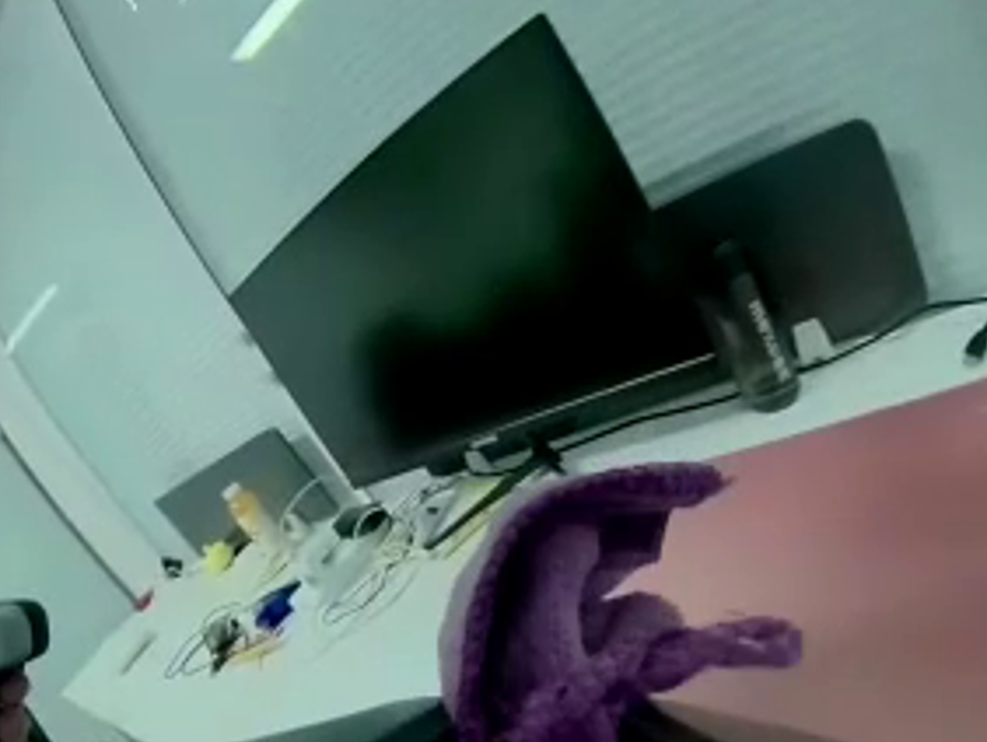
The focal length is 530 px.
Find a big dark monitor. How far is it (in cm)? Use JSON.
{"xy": [467, 285], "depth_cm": 55.1}
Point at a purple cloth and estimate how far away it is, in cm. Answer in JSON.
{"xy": [544, 659], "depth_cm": 8.1}
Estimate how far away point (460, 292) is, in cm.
55.9
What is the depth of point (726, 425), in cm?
61.7
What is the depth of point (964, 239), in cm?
52.3
